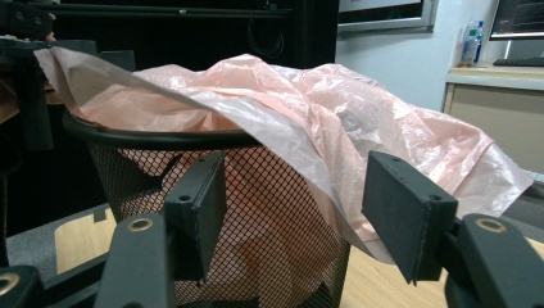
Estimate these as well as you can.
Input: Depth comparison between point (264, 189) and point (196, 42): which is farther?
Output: point (196, 42)
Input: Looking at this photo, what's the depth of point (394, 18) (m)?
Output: about 1.47 metres
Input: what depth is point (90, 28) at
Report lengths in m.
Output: about 1.13 metres
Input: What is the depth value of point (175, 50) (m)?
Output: about 1.37 metres
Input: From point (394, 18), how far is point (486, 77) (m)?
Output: about 0.54 metres
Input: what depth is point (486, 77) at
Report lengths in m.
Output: about 1.24 metres
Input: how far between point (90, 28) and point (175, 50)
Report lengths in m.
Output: about 0.36 metres
